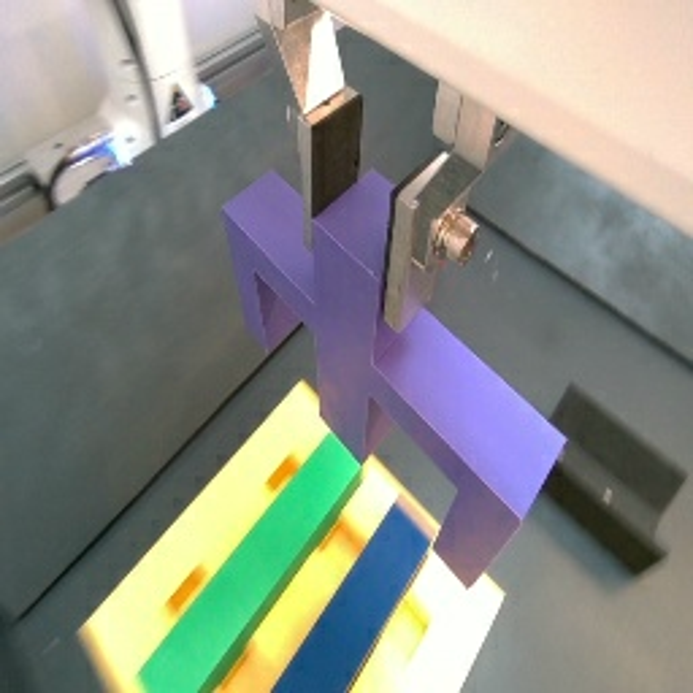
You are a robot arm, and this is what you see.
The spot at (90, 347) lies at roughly 0.391 m from the camera.
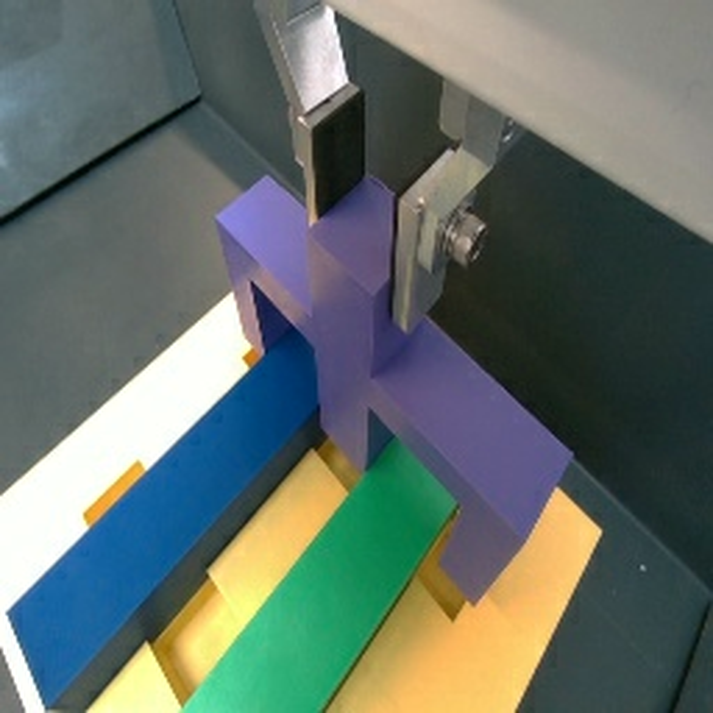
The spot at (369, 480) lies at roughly 0.201 m from the camera.
